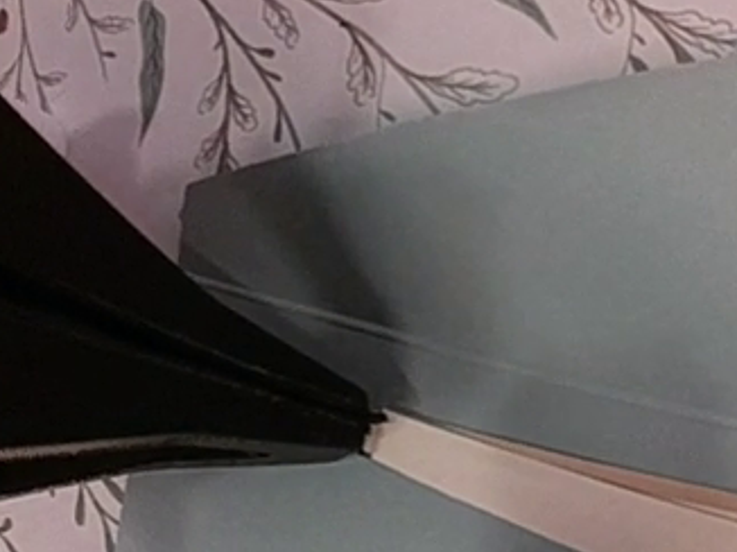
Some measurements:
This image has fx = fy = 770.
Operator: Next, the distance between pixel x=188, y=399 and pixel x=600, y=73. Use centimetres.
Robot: Approximately 8.4 centimetres
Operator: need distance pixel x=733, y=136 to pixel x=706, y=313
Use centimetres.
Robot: Approximately 2.9 centimetres
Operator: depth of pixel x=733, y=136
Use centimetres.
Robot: Approximately 11.2 centimetres
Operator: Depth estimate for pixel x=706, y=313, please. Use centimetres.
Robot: Approximately 11.1 centimetres
